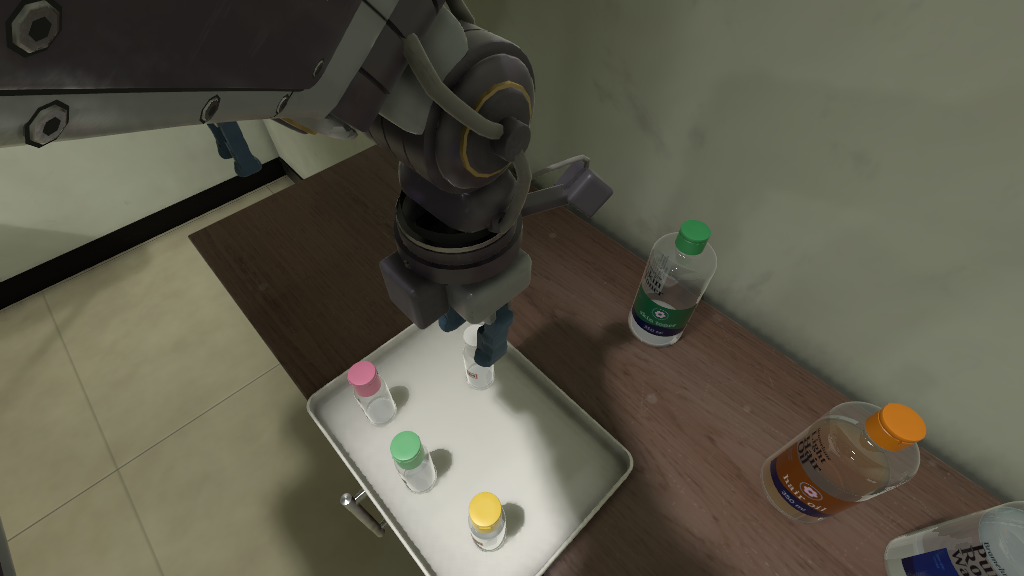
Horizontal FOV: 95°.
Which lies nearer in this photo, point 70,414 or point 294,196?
point 294,196

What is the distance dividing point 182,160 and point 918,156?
6.570ft

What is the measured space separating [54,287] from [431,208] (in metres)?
2.044

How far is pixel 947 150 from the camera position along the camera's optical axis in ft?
1.103

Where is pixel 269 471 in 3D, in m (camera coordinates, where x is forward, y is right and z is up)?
(1.230, -0.632, -0.478)

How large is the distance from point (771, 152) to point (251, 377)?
1449mm

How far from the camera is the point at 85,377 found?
139.4 cm

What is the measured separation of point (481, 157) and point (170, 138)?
1881 mm

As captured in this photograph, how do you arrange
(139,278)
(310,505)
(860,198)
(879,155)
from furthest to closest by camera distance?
(139,278), (310,505), (860,198), (879,155)

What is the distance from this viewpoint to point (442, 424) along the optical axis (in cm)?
47.9

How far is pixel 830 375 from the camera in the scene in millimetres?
517

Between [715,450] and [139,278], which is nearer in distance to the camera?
[715,450]

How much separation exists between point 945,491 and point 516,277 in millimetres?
486

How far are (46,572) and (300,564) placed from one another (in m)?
0.581

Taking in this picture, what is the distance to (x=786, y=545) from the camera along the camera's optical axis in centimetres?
41.5

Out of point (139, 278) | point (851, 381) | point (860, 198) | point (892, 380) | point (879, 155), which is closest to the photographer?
point (879, 155)

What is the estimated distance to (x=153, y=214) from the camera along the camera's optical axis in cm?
170.0

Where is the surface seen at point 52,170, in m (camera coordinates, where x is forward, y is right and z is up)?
(1.432, -1.395, 0.357)

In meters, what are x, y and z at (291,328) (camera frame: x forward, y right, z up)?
(0.553, -0.258, -0.047)

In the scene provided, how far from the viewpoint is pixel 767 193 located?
0.454 m

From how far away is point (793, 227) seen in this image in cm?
45.4

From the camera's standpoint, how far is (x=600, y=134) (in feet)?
1.871

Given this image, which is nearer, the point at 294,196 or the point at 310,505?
the point at 294,196
